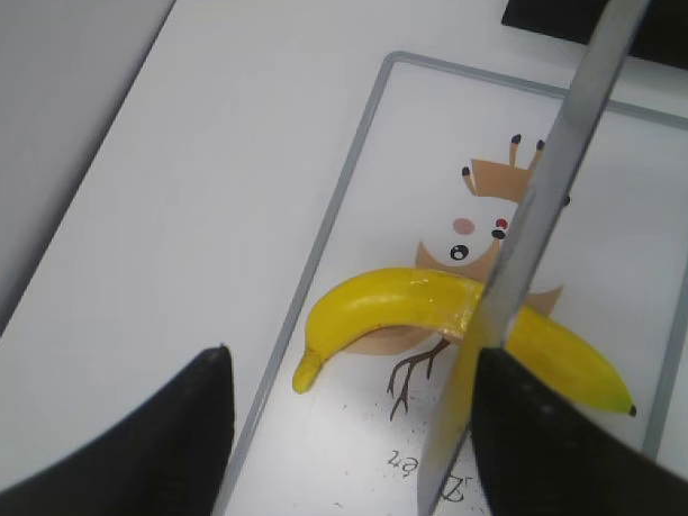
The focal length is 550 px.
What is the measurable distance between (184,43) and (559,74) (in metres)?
0.269

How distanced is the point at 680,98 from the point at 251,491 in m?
0.358

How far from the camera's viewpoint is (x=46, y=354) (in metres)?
0.379

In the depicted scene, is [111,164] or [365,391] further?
[111,164]

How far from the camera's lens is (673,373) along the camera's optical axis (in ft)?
1.038

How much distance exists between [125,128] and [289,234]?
0.152m

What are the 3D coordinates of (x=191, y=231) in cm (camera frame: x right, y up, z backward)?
(-10.5, 1.9, -38.1)

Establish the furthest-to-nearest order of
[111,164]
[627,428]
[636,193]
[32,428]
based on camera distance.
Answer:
[111,164]
[32,428]
[636,193]
[627,428]

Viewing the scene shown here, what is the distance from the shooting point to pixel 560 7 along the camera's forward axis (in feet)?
1.192

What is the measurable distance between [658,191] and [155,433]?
1.121 ft

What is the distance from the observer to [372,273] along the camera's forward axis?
32.2cm

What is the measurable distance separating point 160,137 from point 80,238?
3.60 inches

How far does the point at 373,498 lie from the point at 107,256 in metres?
0.238

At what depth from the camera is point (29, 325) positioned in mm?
386

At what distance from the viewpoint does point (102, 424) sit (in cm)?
36.3

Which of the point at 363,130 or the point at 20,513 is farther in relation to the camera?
the point at 363,130

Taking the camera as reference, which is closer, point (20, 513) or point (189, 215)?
point (20, 513)

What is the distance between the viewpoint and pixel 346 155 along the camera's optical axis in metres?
0.373

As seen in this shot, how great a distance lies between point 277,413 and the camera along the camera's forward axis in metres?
0.341

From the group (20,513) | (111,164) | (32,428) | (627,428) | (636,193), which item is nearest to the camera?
(20,513)

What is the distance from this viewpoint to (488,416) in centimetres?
10.9

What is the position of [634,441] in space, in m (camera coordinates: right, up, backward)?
(0.161, -0.101, -0.311)

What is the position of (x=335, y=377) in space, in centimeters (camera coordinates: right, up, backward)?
(-0.5, -7.3, -34.0)
